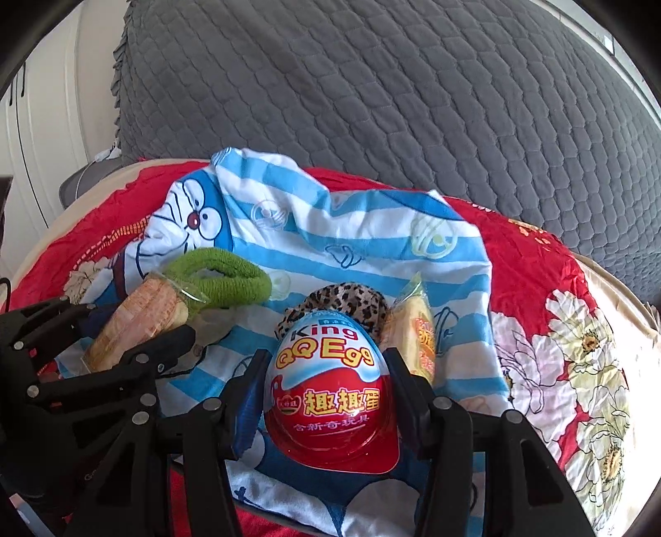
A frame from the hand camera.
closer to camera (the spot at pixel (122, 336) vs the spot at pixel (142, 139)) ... the spot at pixel (122, 336)
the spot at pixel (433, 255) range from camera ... 7.3 in
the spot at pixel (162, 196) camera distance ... 11.7 in
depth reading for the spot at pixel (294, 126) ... 15.4 in
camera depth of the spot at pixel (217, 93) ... 14.1 in
